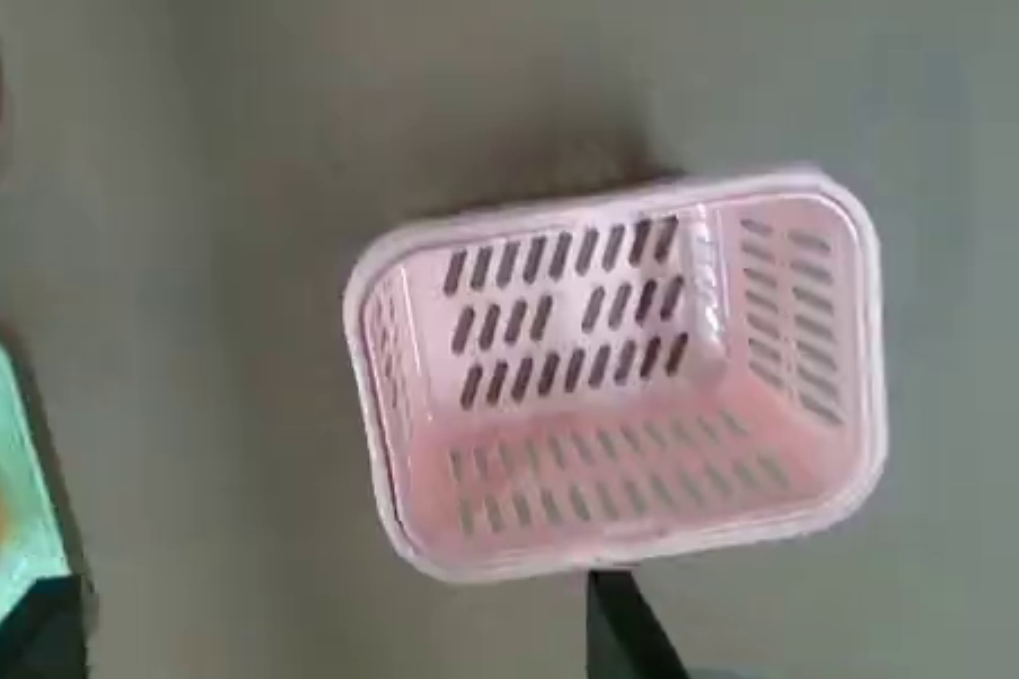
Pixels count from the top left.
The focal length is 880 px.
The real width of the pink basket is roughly 27.3 centimeters.
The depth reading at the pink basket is 61.3 centimeters.
